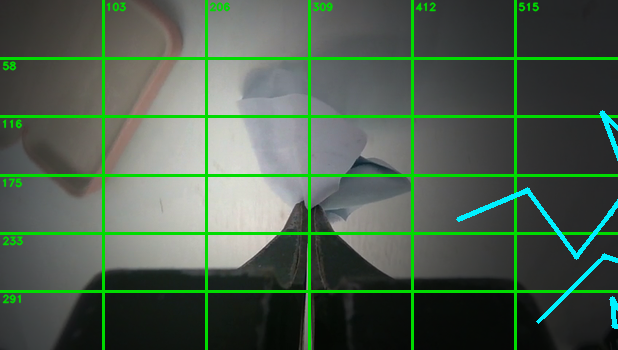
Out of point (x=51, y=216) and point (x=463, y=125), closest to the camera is point (x=463, y=125).
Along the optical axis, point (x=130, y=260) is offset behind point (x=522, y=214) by 8.8 centimeters.
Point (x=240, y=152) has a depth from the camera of 22.7 centimeters.
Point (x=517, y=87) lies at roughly 17.7 centimeters from the camera.
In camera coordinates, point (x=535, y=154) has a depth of 18.5 centimeters.
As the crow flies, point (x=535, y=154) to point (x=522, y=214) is 3.9 centimeters.
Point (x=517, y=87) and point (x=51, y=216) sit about 38.7 centimeters from each other.
